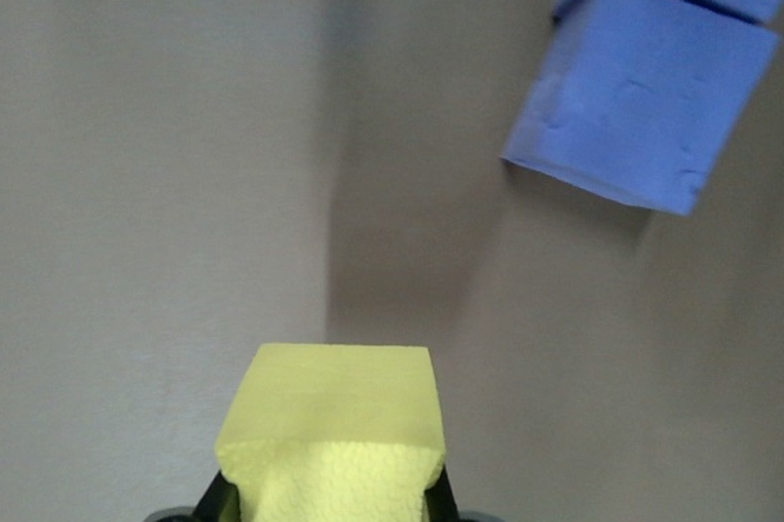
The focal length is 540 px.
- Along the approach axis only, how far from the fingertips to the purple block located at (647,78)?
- The forward distance from the fingertips along the approach axis to the purple block located at (647,78) is 2.5 centimeters.
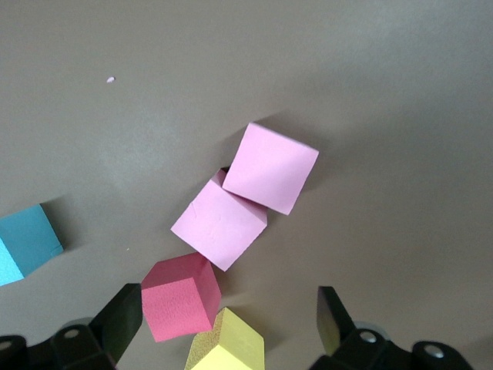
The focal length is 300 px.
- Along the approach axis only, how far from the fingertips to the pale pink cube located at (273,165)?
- The forward distance from the fingertips along the approach axis to the pale pink cube located at (273,165) is 8.9 centimeters.
